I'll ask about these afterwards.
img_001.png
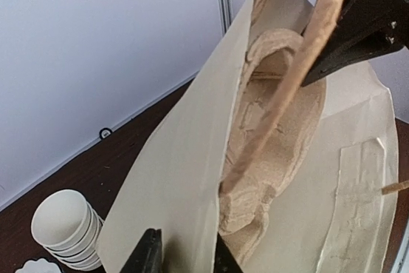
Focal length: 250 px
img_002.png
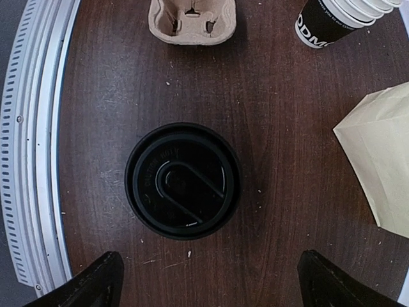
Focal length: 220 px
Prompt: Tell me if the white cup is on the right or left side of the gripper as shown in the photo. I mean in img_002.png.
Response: Right

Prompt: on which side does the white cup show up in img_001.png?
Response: Left

